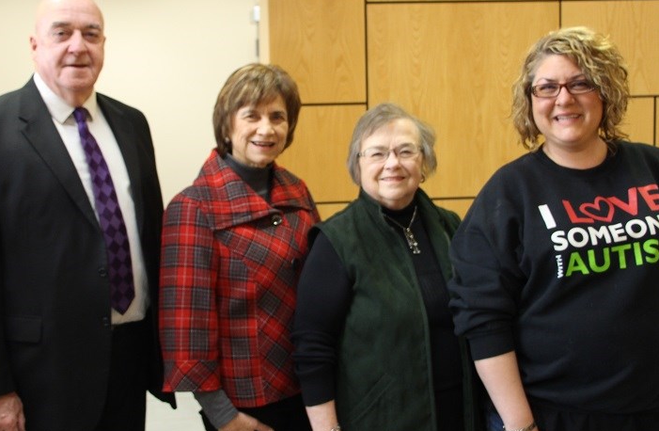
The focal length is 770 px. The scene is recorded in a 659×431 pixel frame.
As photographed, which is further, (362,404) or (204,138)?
(204,138)

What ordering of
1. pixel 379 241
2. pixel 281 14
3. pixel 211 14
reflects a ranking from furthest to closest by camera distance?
pixel 211 14
pixel 281 14
pixel 379 241

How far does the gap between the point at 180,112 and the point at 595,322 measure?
4456 millimetres

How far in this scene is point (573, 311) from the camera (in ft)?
5.20

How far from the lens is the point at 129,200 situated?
204cm

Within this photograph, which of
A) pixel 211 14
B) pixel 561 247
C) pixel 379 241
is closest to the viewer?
pixel 561 247

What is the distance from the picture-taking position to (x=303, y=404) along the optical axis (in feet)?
6.80

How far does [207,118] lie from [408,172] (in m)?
3.96

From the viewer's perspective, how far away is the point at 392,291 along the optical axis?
6.03 ft

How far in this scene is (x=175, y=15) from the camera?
5535 mm

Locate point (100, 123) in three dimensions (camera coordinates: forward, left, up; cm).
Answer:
(210, 62, 25)

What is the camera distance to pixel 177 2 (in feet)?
18.1

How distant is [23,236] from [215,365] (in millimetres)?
558

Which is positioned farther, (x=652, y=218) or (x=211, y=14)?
(x=211, y=14)

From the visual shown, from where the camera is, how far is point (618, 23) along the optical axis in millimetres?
3670

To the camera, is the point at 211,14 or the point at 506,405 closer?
the point at 506,405

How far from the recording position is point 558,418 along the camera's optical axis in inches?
64.3

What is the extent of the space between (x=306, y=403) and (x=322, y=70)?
203 cm

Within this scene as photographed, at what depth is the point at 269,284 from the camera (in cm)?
195

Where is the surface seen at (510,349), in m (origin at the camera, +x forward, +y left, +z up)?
(1.65, -0.39, -0.29)

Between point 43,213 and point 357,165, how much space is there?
787 mm

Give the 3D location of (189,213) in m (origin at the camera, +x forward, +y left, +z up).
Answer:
(1.95, 0.35, 0.01)

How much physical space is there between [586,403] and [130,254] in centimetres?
117
